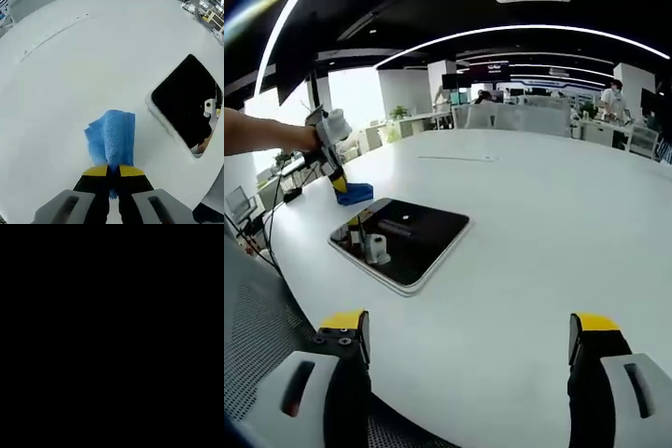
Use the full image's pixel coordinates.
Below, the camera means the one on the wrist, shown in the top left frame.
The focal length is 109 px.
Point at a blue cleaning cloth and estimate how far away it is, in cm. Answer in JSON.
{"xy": [113, 136], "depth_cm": 11.5}
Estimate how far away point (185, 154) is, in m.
0.157
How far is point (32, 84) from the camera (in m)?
0.175
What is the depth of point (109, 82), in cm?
17.6
